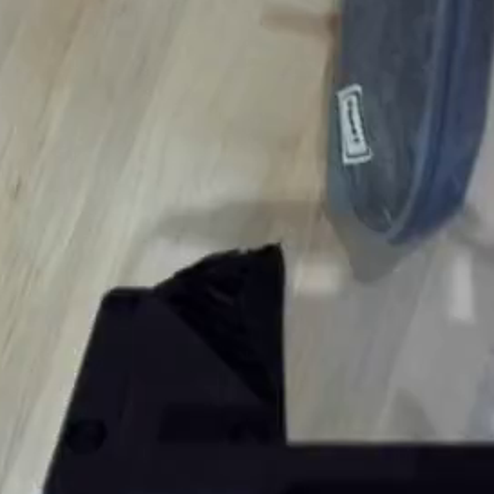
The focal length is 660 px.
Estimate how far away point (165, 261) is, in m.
0.37
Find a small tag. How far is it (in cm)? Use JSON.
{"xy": [353, 140], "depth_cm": 33.3}
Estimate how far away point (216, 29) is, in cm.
38.6
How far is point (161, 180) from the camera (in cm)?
37.9
